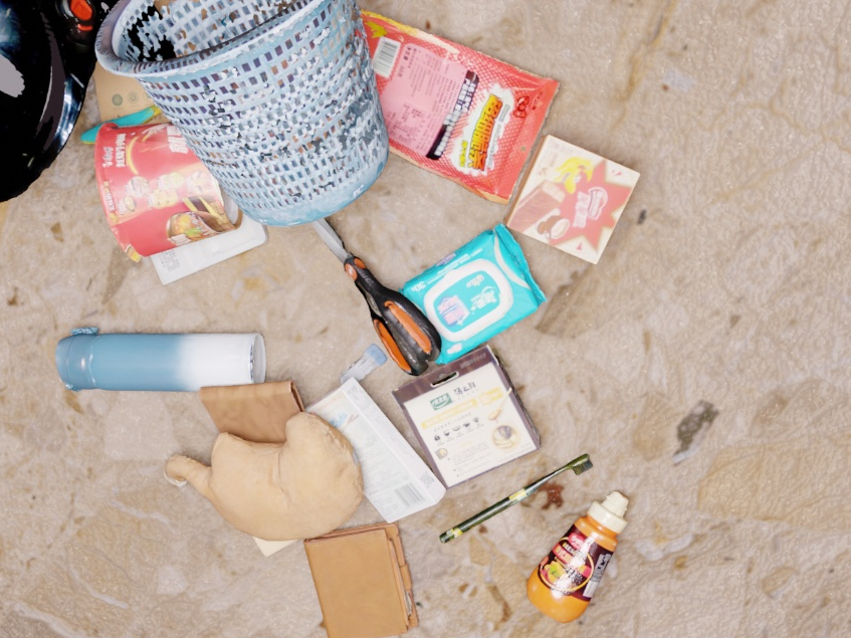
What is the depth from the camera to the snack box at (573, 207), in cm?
88.6
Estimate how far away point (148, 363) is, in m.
0.946
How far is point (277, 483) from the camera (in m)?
0.927
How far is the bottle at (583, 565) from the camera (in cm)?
97.5
